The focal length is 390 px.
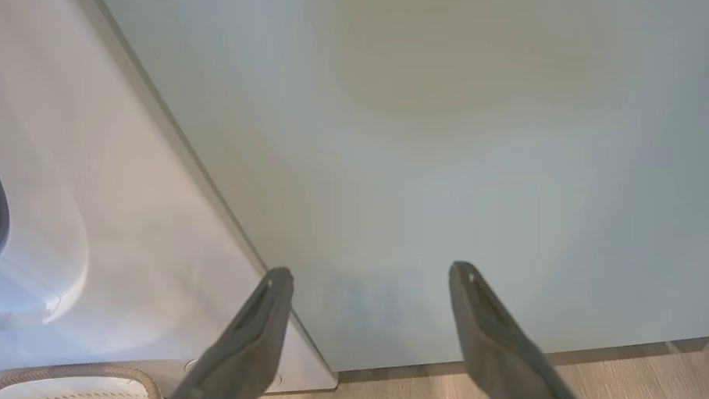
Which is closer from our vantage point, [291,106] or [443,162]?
[291,106]

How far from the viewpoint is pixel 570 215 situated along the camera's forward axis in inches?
9.83

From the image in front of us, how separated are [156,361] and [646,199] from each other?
19.09 inches

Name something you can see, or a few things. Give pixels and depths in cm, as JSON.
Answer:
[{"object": "teal cabinet", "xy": [497, 102], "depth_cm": 19.7}]

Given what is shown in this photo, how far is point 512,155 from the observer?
21.9 centimetres

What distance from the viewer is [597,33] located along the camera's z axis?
0.172 metres

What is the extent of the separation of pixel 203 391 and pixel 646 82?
0.232 metres

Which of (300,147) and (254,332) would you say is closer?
(254,332)

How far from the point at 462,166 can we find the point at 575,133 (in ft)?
0.209

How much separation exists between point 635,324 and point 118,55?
45.6cm

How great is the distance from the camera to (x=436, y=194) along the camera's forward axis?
0.240m

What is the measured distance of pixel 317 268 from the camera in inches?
11.61

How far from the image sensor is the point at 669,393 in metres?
0.398

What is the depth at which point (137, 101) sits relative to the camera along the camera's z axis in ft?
0.676

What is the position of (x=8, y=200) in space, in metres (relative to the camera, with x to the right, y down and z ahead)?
(-0.257, 0.000, 0.285)

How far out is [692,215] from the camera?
246 mm

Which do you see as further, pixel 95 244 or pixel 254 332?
pixel 95 244

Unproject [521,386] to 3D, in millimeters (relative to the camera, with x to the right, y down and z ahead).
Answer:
(30, 34, 65)
